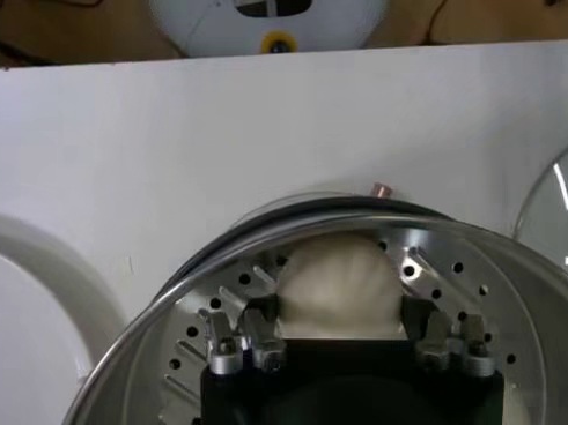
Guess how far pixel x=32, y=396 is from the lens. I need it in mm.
Roughly 383 mm from the viewpoint.
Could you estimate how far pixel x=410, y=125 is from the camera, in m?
0.369 m, roughly.
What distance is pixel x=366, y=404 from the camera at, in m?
About 0.120 m from the camera.
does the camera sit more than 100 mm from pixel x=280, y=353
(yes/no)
yes
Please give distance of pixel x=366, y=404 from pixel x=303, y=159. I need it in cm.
They're about 27.4 cm apart.
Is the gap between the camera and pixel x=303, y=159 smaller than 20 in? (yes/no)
yes
